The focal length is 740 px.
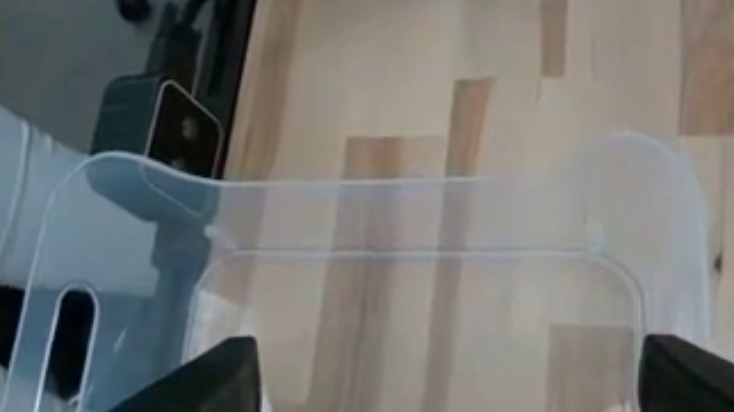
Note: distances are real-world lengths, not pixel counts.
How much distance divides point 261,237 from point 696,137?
174mm

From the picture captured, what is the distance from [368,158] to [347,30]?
2.53 inches

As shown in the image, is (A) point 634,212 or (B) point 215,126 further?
(B) point 215,126

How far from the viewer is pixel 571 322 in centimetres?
26.2

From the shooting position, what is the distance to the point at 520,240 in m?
0.278

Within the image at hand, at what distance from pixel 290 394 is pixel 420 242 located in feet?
0.252

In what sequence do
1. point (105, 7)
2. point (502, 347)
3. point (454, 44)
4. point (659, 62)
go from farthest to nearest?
point (105, 7), point (454, 44), point (659, 62), point (502, 347)

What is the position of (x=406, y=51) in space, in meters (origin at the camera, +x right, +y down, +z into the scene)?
(0.017, -0.066, 0.322)

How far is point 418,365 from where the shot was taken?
271mm

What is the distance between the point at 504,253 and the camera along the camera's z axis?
0.277 metres

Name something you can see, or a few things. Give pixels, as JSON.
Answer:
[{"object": "clear basket", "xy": [397, 208]}]

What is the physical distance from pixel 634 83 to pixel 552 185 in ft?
0.171

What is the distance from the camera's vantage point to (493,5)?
1.045 ft

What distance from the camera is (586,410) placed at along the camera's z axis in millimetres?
250

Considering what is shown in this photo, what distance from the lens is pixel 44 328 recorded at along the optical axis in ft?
0.774

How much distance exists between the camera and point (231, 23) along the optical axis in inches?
13.91

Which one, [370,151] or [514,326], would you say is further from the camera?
[370,151]

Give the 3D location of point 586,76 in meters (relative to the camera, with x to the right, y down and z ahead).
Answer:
(0.087, -0.051, 0.295)
